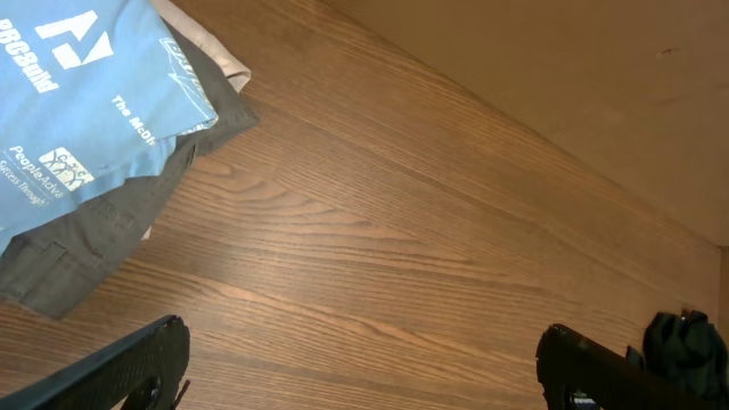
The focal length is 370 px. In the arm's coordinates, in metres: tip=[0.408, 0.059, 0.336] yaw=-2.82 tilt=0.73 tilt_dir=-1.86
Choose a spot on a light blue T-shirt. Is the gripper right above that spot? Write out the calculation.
Light blue T-shirt: at (103, 96)
Spot straight below the gripper: (217, 270)
Gap right in the image ≈ -0.102 m
Gap up in the image ≈ 0.140 m
Image right, in the arm's axes = (cos(yaw), sin(yaw)) = (cos(-2.82), sin(-2.82)) = (-0.949, -0.316)
Image up, in the arm's axes = (-sin(yaw), cos(yaw)) = (0.316, -0.949)
Move = gap right × image right + gap up × image up = -0.102 × (-0.949, -0.316) + 0.140 × (0.316, -0.949) = (0.141, -0.101) m
Target = tip + move = (0.408, 0.059) + (0.141, -0.101) = (0.549, -0.042) m
Length of the move = √(0.141² + (-0.101)²) = 0.173 m
Lined up (within 0.02 m)? 0.173 ≥ 0.02, so no
